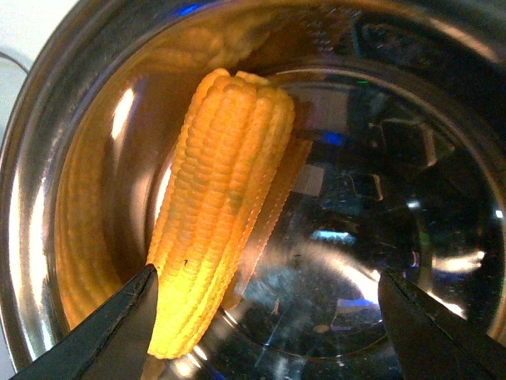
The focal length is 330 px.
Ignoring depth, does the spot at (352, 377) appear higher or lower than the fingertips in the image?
Lower
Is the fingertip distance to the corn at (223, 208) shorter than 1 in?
No
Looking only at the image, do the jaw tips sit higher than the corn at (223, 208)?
No
